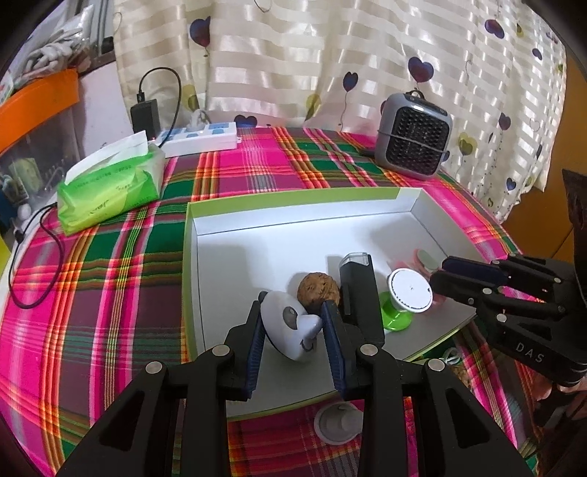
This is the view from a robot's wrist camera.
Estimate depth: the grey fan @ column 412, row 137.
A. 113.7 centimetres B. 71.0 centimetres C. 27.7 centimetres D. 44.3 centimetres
C
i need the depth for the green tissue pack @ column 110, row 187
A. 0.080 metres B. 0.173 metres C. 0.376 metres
B
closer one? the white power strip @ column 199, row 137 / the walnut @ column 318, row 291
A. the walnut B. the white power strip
A
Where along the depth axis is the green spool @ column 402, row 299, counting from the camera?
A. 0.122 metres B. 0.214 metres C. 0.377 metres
A
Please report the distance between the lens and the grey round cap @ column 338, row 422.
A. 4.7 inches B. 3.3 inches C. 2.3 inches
B
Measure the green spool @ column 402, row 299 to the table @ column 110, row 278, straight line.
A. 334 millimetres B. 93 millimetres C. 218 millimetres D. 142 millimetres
C
